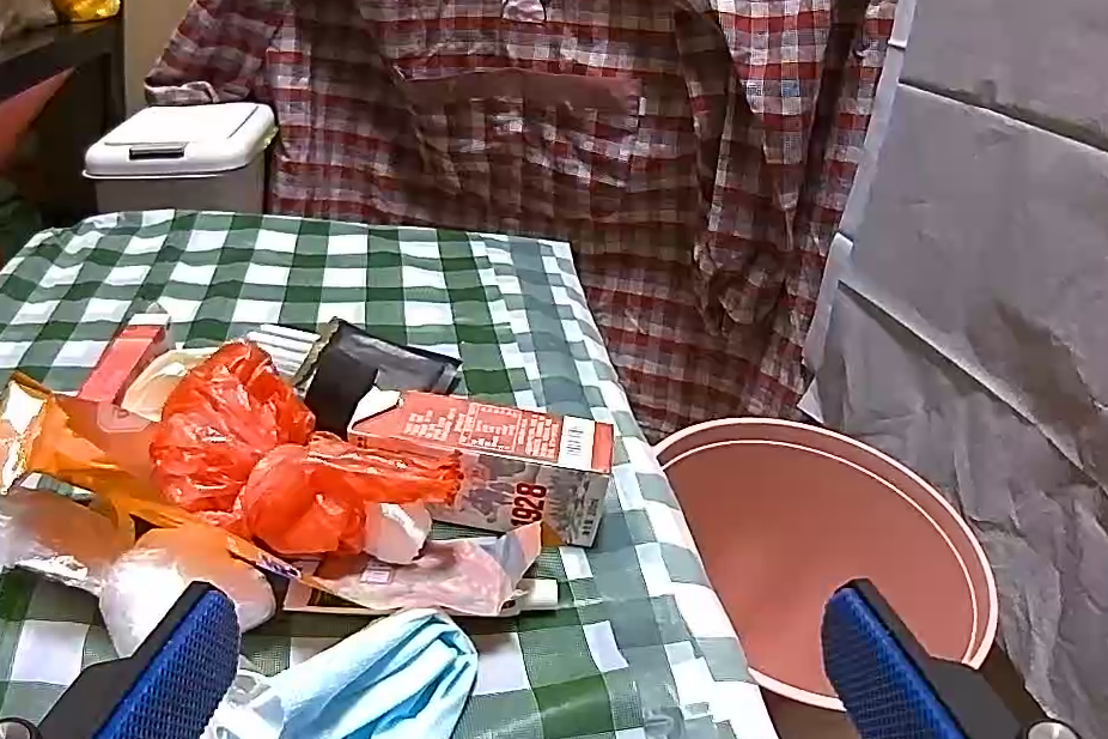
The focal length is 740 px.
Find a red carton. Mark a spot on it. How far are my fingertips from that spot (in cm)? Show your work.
Where the fingertips would meet: at (533, 569), depth ≈ 13.1 cm
Red carton: at (529, 465), depth ≈ 32.1 cm
Ahead = object depth - fingertip depth = 32.1 - 13.1 = 19.0 cm
Right of the fingertips ≈ -0.2 cm
Down from the fingertips ≈ 0.4 cm
Total distance = √(ahead² + right² + down²) = √(19.0² + (-0.2)² + 0.4²) = 19.0 cm
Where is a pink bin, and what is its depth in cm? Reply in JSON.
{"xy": [795, 508], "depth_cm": 53.3}
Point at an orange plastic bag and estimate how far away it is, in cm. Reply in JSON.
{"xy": [230, 411], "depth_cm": 29.0}
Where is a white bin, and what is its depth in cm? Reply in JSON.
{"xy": [170, 157], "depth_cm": 68.3}
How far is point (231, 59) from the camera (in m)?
0.828
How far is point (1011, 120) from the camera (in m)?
0.425
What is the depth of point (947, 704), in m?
0.071
